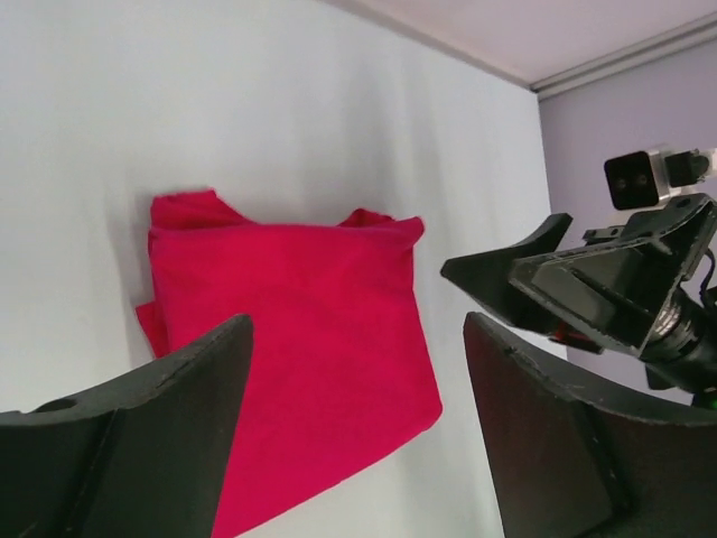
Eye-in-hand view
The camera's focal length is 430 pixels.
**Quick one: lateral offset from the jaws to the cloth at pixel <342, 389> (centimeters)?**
1.0 cm left

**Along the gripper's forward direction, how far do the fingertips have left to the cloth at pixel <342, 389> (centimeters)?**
6.2 cm

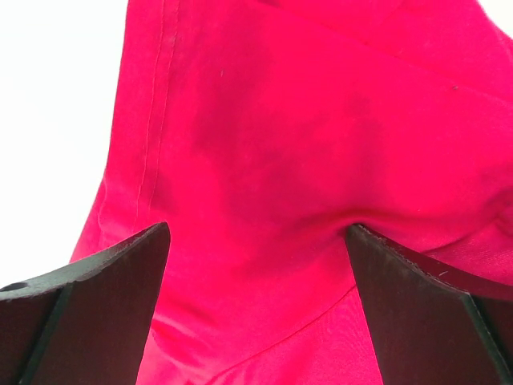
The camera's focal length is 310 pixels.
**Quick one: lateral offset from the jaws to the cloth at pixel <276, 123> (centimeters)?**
0.9 cm right

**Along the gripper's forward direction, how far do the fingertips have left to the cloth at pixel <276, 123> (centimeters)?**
3.2 cm

